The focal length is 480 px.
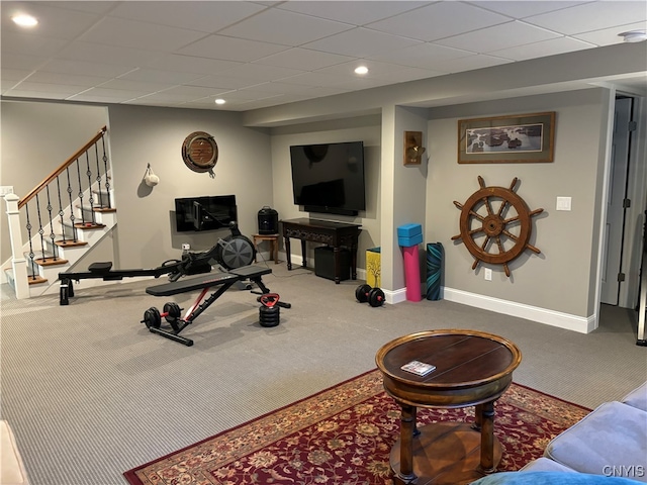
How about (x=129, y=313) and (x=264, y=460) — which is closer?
(x=264, y=460)

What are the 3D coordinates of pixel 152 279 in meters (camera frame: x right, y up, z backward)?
(-2.38, -0.51, -6.72)

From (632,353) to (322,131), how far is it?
14.9 ft

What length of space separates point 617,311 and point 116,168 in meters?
6.09

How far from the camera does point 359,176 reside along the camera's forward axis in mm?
6164

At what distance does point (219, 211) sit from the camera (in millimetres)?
7184

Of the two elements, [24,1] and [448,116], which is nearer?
[24,1]

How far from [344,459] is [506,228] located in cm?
310

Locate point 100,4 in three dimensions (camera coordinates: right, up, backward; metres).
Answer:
(-1.09, 1.17, -2.36)

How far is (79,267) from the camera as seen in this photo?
20.8 ft

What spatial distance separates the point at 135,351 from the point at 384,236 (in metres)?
2.81

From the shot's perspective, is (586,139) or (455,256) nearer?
(586,139)

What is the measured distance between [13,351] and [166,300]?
178 centimetres

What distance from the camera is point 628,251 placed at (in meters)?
5.00

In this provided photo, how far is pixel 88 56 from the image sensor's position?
344 cm

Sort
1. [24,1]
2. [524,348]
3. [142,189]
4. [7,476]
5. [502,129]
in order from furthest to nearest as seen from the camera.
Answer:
[142,189], [502,129], [524,348], [24,1], [7,476]

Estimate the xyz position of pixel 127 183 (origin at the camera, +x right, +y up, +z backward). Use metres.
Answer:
(-2.61, 0.79, -6.44)

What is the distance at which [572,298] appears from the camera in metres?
4.43

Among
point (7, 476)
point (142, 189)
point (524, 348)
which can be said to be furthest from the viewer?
point (142, 189)

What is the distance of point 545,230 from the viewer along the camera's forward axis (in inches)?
179

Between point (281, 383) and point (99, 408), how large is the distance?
1.22m

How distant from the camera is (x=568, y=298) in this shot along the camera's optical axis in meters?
4.45

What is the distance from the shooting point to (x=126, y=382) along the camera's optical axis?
3.57 metres
